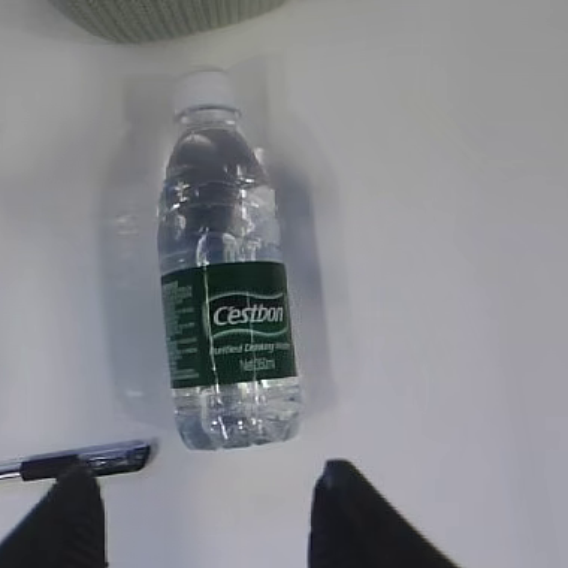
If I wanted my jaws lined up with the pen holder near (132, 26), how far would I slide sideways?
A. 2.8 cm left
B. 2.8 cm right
A. 2.8 cm left
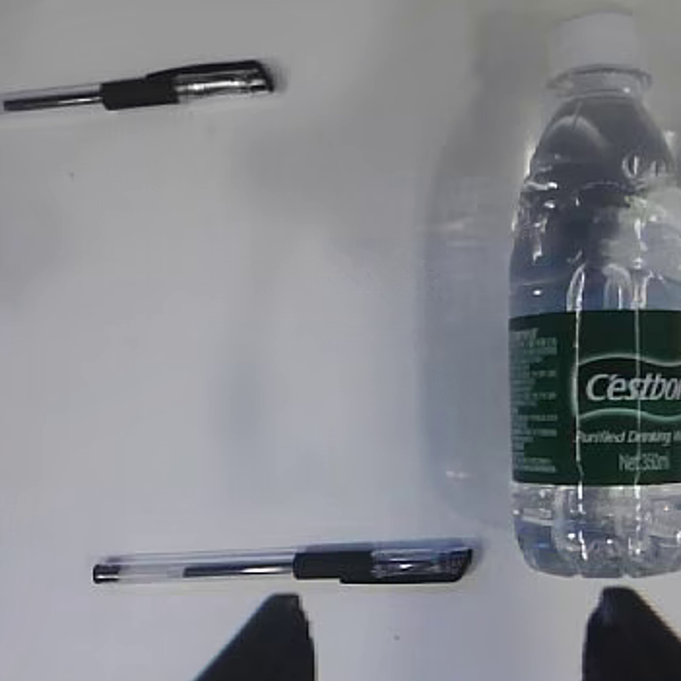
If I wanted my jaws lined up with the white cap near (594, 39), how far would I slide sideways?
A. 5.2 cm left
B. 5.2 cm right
B. 5.2 cm right
